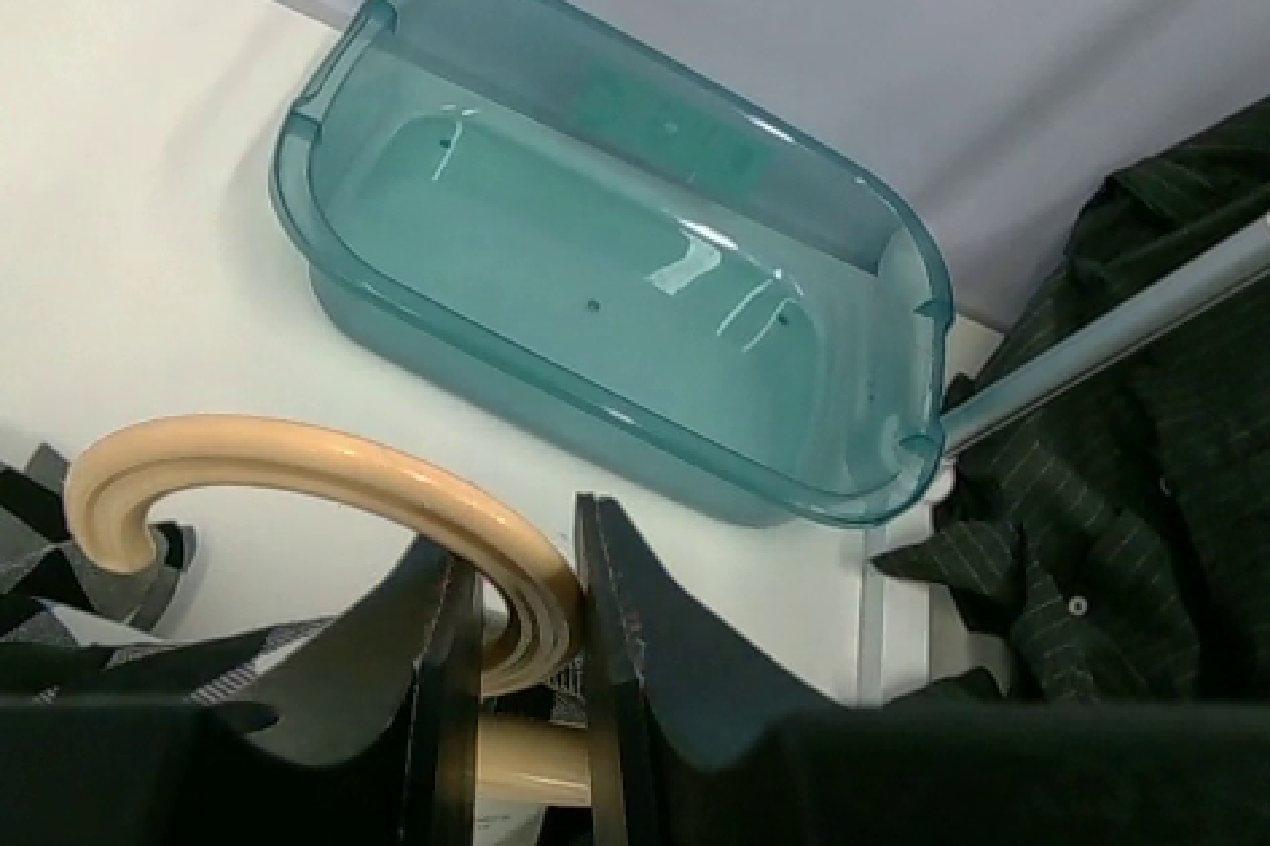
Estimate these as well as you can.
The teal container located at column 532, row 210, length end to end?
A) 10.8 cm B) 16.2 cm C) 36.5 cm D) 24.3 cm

C) 36.5 cm

